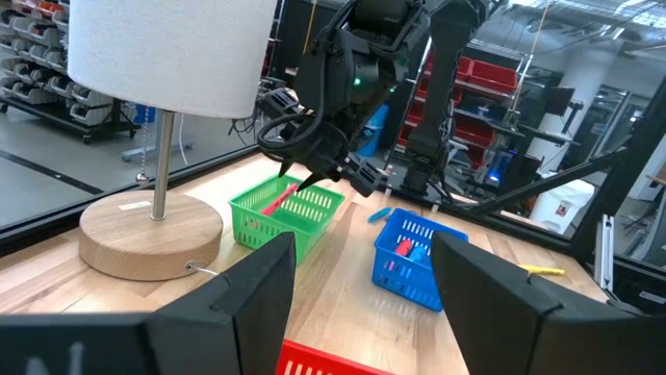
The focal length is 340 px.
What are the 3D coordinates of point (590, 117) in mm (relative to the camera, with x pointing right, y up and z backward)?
(2719, 789, -3556)

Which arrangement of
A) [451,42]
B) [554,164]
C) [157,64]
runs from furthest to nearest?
[554,164] > [451,42] > [157,64]

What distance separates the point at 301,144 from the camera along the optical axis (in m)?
0.359

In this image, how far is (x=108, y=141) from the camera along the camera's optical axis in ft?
9.782

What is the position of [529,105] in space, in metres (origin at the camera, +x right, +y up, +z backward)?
(2.205, 0.974, -3.813)

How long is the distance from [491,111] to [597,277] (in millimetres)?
3809

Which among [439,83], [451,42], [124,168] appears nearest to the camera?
[451,42]

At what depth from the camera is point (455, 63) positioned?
0.589m

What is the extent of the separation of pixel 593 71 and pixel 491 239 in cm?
435.9

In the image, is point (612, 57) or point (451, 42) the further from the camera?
point (612, 57)

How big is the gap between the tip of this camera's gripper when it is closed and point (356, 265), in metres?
0.359

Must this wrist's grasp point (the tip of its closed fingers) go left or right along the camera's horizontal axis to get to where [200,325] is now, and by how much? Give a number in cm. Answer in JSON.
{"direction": "left", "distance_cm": 2.9}

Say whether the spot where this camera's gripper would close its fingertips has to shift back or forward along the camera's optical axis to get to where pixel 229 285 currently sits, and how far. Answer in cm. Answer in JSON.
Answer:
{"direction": "back", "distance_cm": 4.1}

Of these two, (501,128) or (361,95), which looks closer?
(361,95)

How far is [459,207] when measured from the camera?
0.754m

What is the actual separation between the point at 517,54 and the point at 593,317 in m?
5.026

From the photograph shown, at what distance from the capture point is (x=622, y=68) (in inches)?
146.61

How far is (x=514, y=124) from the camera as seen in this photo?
374.0cm

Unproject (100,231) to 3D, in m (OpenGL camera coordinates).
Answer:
(-0.231, -0.040, -0.327)

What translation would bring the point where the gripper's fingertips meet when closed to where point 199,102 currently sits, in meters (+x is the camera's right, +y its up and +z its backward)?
(-0.123, 0.092, -0.168)

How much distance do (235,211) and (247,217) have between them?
0.017 m

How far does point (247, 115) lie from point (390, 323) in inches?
10.40

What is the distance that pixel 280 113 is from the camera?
0.406 m

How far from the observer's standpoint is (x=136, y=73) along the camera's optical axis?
0.862 feet

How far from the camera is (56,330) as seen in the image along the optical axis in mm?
35

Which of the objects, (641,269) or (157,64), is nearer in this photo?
(157,64)

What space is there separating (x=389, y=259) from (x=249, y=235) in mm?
175
